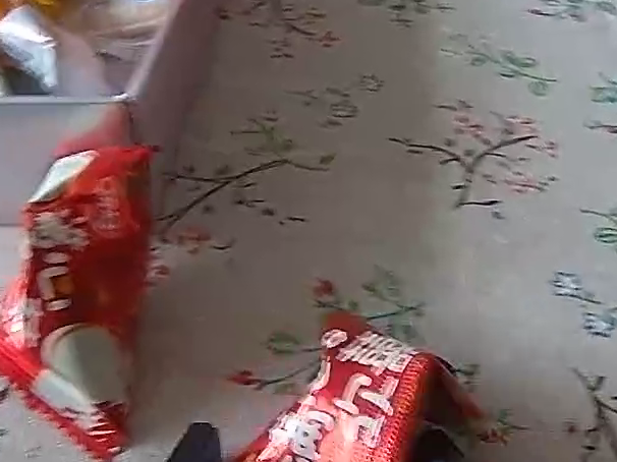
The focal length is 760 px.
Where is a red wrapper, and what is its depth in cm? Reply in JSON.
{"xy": [60, 334], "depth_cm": 15.9}
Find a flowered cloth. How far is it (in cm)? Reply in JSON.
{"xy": [558, 177], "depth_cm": 23.4}
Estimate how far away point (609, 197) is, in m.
0.229
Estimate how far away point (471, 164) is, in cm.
23.5
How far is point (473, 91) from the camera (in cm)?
26.1
